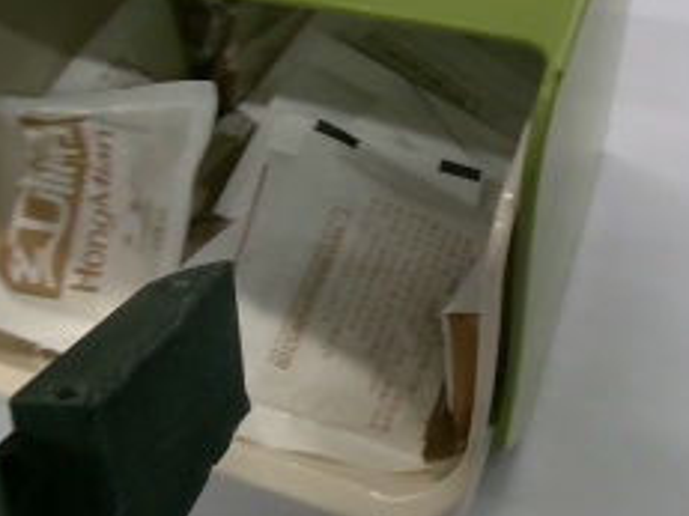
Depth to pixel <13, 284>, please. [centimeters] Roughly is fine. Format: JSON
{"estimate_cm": 15}
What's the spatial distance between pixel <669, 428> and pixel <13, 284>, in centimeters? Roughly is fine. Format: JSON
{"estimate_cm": 17}
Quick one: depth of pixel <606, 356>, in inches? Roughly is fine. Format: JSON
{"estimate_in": 7}
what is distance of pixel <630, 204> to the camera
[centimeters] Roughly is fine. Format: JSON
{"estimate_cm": 22}
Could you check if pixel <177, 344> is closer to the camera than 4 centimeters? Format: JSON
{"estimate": false}
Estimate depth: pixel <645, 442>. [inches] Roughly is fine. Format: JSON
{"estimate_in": 7}
